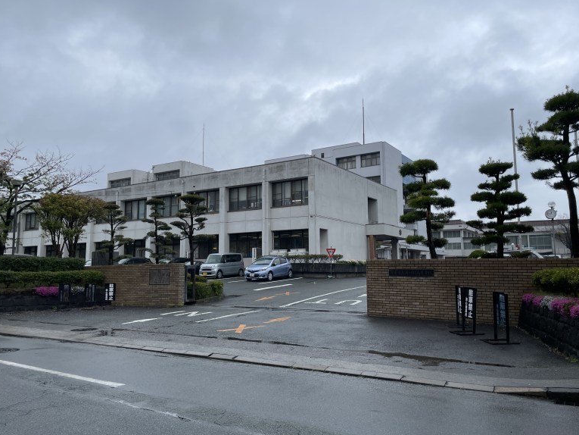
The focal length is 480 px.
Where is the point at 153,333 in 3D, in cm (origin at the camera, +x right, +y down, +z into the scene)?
(-367, 313, 1295)

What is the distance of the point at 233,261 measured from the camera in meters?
37.7

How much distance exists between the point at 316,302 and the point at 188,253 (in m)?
28.4

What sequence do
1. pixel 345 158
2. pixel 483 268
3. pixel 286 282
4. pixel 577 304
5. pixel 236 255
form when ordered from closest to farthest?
pixel 577 304, pixel 483 268, pixel 286 282, pixel 236 255, pixel 345 158

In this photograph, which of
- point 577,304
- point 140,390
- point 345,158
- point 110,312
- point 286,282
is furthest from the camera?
point 345,158

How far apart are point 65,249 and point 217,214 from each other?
20920 millimetres

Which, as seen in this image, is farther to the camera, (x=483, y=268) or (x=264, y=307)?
(x=264, y=307)

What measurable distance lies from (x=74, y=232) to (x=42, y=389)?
29.3m

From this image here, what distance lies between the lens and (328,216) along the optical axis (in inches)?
1704

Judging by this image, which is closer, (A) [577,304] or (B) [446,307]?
(A) [577,304]

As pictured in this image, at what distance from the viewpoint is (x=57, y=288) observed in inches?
759

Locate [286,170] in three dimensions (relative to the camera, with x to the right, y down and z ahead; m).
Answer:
(-0.27, -4.19, 43.34)

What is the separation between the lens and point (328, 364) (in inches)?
351

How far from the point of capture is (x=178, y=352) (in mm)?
10273

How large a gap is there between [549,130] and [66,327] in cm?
1622

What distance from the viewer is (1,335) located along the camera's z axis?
1335 centimetres

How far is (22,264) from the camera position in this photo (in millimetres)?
20968

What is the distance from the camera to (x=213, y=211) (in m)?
47.9

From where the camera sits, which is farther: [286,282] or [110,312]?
[286,282]

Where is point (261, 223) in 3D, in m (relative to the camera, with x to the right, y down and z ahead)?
(-2.58, 0.53, 44.40)

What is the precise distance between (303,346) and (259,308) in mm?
7816

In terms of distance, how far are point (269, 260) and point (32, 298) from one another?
56.4ft

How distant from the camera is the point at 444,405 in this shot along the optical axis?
6.32 meters
